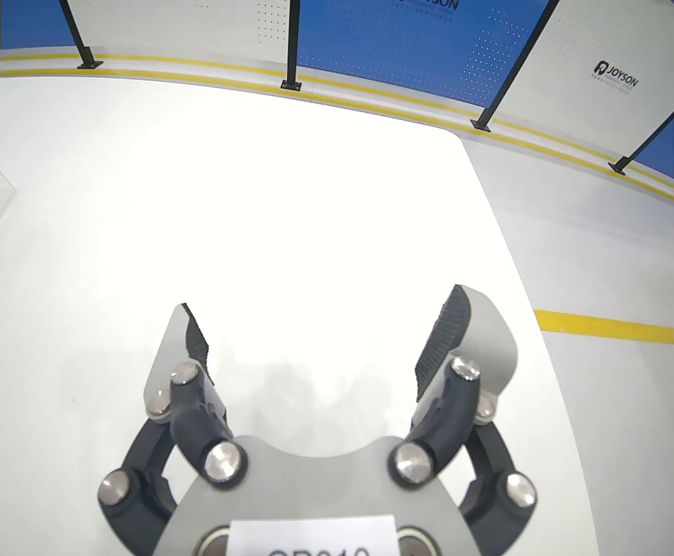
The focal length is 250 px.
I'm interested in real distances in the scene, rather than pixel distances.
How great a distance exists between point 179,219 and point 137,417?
166mm

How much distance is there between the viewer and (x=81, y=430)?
144mm

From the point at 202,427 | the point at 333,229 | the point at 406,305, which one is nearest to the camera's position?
the point at 202,427

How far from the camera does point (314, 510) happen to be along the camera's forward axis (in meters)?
0.052

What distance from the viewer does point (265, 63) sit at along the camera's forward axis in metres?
1.567

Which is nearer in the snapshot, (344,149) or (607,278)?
(344,149)

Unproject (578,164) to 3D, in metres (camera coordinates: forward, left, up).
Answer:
(2.106, -2.102, 0.864)

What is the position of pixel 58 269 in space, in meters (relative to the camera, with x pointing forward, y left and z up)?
(0.196, 0.219, -0.003)

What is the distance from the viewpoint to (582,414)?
918 mm

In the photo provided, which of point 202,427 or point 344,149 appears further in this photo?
point 344,149

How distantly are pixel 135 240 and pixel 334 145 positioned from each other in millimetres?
264

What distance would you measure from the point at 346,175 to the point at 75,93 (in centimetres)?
38.3

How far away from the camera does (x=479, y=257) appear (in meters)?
0.289

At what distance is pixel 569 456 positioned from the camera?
7.22 inches

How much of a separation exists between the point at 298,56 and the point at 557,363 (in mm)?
2200

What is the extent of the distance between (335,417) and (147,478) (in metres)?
0.131

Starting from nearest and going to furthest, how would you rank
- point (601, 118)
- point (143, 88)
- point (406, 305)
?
point (406, 305), point (143, 88), point (601, 118)

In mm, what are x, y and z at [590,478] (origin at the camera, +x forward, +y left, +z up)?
(791, -890, -739)

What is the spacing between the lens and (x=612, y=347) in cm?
111.4

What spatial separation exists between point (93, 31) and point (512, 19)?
2296 mm

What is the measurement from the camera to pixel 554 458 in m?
0.181

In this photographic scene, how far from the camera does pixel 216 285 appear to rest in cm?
21.5
